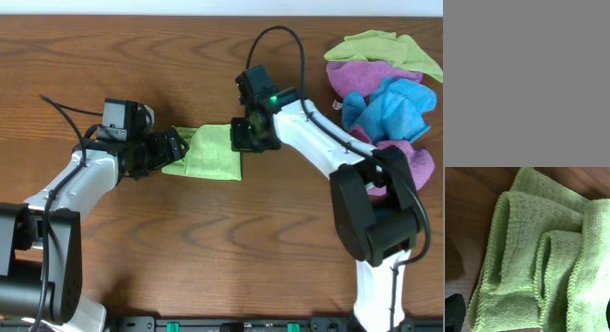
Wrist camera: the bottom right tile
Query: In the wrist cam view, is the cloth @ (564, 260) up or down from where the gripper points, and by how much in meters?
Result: up 0.010 metres
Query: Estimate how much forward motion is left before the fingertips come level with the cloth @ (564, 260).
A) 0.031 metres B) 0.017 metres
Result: A
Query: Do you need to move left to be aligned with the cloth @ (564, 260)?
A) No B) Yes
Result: A
